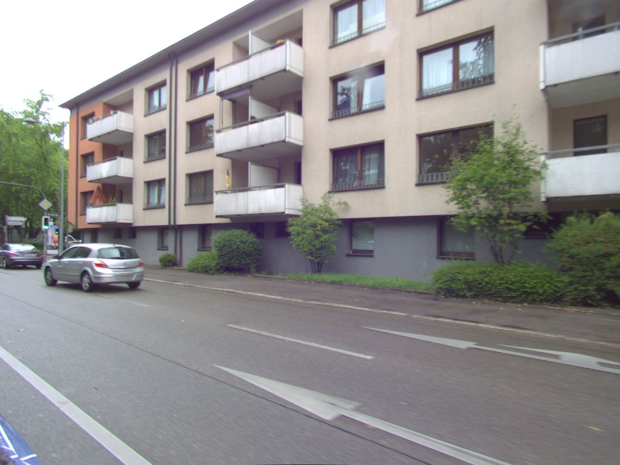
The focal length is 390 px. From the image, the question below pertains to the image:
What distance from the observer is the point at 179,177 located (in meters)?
21.0

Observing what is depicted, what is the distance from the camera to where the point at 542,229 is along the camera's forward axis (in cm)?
1129

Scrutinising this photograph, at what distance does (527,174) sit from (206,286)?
33.7ft

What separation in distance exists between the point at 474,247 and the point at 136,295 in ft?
34.4

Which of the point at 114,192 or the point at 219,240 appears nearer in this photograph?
the point at 219,240

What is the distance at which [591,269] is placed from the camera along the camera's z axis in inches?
336

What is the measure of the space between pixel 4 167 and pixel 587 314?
49.0 meters

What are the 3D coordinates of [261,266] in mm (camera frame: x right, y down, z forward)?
(-2211, 1480, 17540)

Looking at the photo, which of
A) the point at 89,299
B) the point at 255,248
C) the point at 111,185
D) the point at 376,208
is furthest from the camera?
the point at 111,185

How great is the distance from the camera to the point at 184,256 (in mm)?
21192

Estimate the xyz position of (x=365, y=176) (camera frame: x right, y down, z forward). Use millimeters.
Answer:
(2070, -2008, 14432)

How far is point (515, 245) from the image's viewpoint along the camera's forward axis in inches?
446

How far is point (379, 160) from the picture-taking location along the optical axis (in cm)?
1423

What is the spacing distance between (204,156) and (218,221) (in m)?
3.45

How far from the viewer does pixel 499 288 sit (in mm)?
9872

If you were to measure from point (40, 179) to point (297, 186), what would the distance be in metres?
39.6

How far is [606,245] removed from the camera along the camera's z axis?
8.31 metres

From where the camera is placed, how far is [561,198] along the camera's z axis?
1000 cm

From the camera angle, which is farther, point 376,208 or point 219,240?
point 219,240

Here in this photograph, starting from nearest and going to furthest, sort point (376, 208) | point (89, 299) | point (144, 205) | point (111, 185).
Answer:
point (89, 299) → point (376, 208) → point (144, 205) → point (111, 185)

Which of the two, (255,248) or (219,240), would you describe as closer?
(255,248)

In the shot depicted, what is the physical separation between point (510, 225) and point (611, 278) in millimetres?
2443

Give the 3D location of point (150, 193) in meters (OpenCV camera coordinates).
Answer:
(-9.81, -2.36, 23.59)
